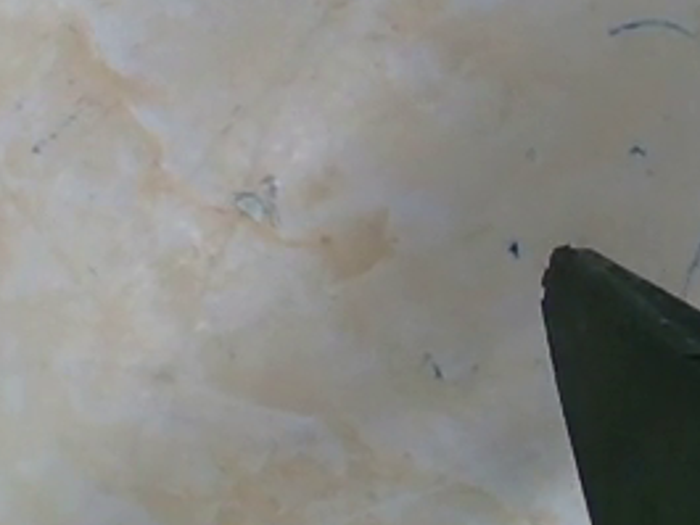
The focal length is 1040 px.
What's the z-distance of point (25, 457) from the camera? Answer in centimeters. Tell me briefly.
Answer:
Point (25, 457) lies at roughly 28 centimeters from the camera.
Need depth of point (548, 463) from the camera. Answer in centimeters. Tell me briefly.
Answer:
From the lens, point (548, 463) is about 25 centimeters away.
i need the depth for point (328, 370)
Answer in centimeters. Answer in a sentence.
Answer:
The distance between the camera and point (328, 370) comes out to 26 centimeters.
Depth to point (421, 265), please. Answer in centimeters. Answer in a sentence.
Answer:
The distance between the camera and point (421, 265) comes out to 25 centimeters.
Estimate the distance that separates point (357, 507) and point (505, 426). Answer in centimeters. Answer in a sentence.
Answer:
Point (505, 426) lies at a distance from point (357, 507) of about 4 centimeters.
